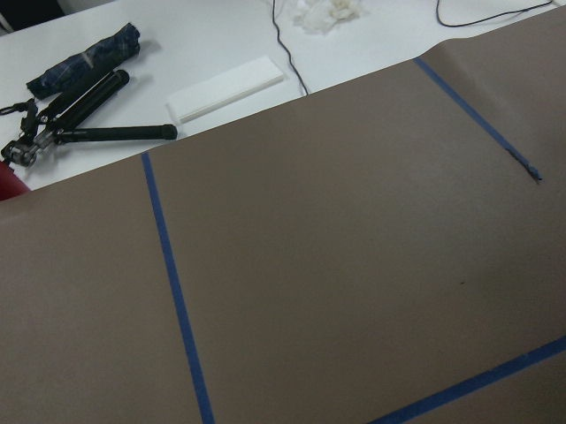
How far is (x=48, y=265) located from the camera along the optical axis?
431 mm

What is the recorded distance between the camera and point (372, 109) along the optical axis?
496 millimetres

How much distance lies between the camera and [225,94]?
666mm

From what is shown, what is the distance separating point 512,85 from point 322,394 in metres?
0.419

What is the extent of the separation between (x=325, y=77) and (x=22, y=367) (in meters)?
0.561

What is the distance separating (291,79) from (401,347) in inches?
18.64

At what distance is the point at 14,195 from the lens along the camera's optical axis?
506 millimetres

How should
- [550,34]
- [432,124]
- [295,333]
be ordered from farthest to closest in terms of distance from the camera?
1. [550,34]
2. [432,124]
3. [295,333]

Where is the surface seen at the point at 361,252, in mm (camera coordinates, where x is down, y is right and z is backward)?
(37, 76, -404)

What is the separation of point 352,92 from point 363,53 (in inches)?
8.71

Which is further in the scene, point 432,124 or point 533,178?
point 432,124

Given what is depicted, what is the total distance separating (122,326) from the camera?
0.390 m

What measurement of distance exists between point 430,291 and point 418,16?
0.566m

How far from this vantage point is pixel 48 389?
0.367 metres

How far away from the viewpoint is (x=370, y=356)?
354 millimetres

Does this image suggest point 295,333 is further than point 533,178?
No

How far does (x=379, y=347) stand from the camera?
1.171 feet

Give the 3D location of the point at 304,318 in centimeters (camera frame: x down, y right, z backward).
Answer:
(9.5, 1.9, -37.7)

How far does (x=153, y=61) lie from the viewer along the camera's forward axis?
73.8 cm

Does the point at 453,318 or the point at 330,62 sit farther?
the point at 330,62

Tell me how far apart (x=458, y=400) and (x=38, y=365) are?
37.1 cm

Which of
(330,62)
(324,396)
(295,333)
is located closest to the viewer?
(324,396)

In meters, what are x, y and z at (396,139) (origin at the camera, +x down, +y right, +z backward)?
(-0.086, 0.129, -0.470)
